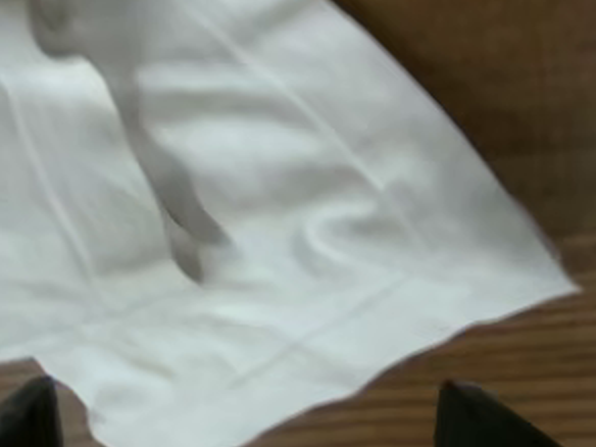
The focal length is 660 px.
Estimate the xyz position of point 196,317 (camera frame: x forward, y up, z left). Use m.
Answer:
(0.209, -0.029, 0.032)

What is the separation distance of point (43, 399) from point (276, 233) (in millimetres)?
112

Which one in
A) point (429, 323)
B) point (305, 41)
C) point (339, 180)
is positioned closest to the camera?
point (305, 41)

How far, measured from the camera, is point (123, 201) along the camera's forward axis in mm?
186

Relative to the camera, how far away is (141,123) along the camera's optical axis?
0.592 ft

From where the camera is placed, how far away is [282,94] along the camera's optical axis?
6.56 inches

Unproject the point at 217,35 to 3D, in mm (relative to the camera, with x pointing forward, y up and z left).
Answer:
(169, 49, 21)

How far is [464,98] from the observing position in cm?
17.1

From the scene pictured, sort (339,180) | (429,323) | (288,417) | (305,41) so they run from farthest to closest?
(288,417), (429,323), (339,180), (305,41)

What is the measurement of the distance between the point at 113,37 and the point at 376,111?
2.88 inches

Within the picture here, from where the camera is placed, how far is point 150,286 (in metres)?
0.198

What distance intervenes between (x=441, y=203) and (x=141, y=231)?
0.276 feet

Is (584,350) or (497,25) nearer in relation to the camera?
(497,25)

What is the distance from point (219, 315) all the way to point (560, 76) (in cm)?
11.9

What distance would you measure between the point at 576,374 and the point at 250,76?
0.133 metres

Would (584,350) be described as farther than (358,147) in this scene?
Yes

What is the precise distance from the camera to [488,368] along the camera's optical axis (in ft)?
0.691

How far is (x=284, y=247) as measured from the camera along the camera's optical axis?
0.195m

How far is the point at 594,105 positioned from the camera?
168 mm

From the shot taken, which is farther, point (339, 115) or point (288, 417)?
point (288, 417)

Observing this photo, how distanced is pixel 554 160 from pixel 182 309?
0.115 meters

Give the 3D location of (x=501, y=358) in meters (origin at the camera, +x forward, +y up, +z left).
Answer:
(0.208, -0.040, -0.061)

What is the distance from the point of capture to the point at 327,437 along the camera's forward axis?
232 mm
